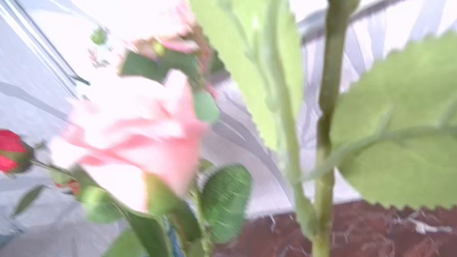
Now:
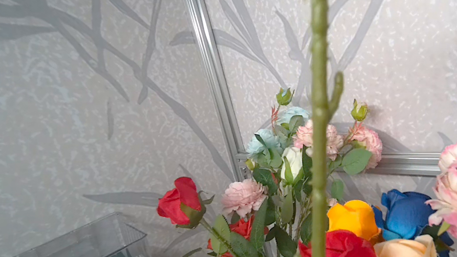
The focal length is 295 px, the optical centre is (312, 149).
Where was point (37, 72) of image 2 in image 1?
out of view
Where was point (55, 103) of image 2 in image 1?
out of view
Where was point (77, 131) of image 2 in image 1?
out of view
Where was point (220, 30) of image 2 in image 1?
out of view
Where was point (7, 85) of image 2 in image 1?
out of view
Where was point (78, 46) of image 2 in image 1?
out of view
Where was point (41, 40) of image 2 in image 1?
out of view
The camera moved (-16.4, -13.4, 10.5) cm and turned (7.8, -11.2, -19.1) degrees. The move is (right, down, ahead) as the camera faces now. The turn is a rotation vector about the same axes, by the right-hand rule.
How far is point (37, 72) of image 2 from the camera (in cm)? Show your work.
Match in image 1: out of view, so can't triangulate
Depth by eye ~ 49.3 cm
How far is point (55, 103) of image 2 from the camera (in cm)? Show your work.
Match in image 1: out of view, so can't triangulate
Depth by eye ~ 51.1 cm
